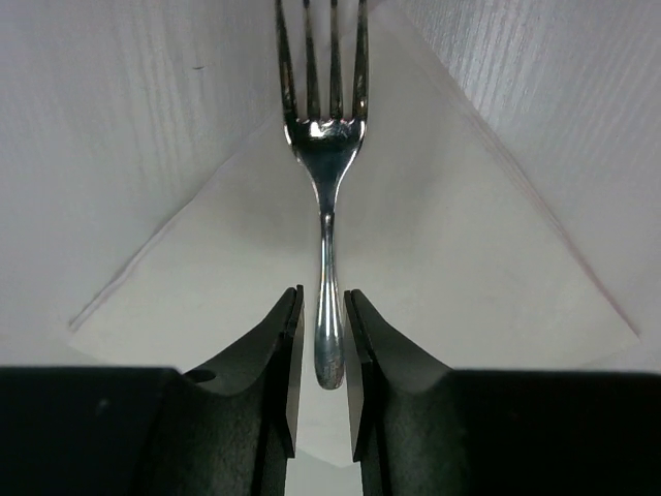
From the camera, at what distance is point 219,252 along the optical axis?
168 millimetres

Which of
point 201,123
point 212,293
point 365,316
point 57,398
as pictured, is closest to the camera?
point 57,398

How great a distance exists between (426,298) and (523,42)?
106 mm

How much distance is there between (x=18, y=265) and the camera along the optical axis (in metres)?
0.176

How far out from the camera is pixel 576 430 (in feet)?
0.101

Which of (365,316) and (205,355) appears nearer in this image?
(365,316)

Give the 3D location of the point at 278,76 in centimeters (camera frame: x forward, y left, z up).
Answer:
(12.5, 1.6, 5.3)

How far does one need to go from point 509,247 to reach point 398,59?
0.088m

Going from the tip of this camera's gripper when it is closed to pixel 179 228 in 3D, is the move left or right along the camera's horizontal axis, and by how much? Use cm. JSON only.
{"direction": "left", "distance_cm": 5.7}

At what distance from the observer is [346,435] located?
0.867ft

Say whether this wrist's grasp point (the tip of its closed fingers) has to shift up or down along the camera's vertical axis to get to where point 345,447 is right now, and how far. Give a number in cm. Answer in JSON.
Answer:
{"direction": "down", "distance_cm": 11.7}

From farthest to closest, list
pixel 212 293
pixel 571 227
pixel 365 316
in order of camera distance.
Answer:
pixel 212 293 > pixel 571 227 > pixel 365 316

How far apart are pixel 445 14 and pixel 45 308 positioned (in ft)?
0.688

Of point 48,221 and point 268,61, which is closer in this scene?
point 268,61

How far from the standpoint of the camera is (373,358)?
83mm

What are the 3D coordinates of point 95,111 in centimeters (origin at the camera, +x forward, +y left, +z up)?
(13.2, 7.8, 4.6)

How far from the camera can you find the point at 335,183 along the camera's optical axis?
5.68 inches

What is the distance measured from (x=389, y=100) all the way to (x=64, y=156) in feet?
0.378

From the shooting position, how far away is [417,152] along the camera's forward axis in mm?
139

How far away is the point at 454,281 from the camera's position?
176 mm

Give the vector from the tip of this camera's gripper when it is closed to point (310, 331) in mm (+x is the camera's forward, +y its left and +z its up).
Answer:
(49, 7, -21)

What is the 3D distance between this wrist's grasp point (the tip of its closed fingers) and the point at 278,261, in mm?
32

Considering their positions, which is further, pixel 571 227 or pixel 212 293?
pixel 212 293

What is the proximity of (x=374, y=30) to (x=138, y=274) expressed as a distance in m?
0.137

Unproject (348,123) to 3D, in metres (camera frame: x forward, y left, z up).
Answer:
(0.131, -0.006, 0.041)

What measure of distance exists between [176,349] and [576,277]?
19.4 cm

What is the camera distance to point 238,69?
0.123 m
